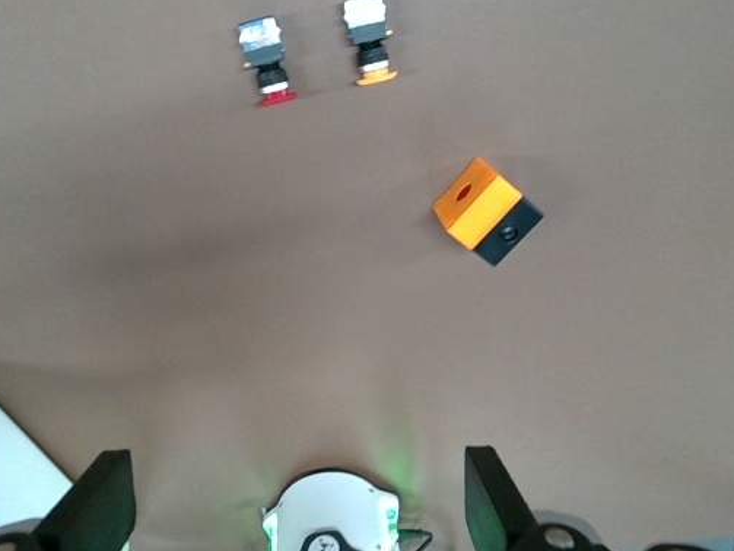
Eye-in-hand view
the spot at pixel column 558, row 478 to the spot at pixel column 205, row 515 dist (cm):
50
camera depth of the spot at pixel column 151, row 95 (cm):
54
real distance the spot at pixel column 151, row 95 to the spot at pixel column 149, row 220 (cm):
13
